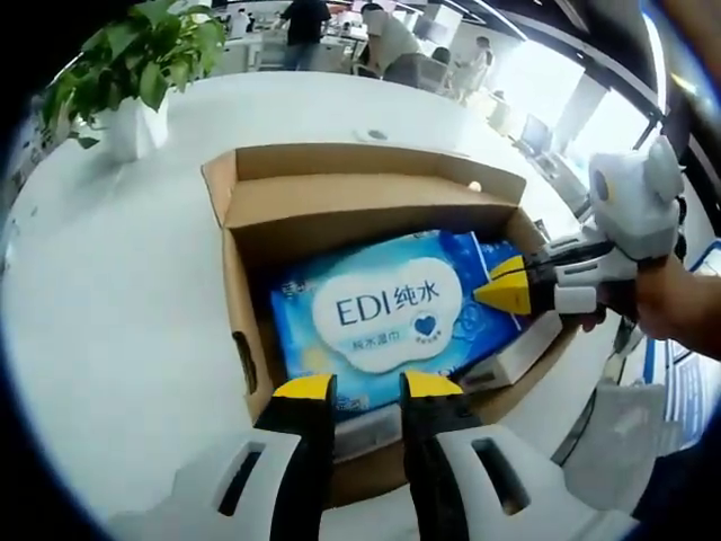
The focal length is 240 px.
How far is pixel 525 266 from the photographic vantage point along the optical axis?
0.15 metres

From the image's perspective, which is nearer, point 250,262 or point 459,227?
point 250,262

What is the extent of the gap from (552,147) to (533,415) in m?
3.36

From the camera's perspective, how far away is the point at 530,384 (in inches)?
4.86

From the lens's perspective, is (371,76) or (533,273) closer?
(533,273)

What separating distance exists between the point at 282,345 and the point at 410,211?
0.13m

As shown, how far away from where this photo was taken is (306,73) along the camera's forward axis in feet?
2.06

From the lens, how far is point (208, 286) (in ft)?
0.59

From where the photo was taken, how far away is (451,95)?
2607 mm

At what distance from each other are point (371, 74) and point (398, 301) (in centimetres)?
260.8

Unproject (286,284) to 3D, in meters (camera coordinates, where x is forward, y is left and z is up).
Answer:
(0.168, 0.061, -0.012)

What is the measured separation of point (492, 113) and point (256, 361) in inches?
195.35

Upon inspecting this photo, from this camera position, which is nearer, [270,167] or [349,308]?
[349,308]

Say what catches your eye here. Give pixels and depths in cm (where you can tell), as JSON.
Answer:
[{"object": "shoe box", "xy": [372, 214], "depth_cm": 15.9}, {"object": "wipes pack", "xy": [389, 316], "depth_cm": 16.4}, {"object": "potted plant", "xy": [130, 73]}, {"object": "table", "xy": [113, 293]}]

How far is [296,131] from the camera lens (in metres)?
0.35

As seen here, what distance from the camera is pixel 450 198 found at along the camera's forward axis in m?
0.20

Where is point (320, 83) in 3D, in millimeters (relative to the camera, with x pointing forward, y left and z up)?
(562, 152, 571)

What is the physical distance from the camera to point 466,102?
8.729 ft
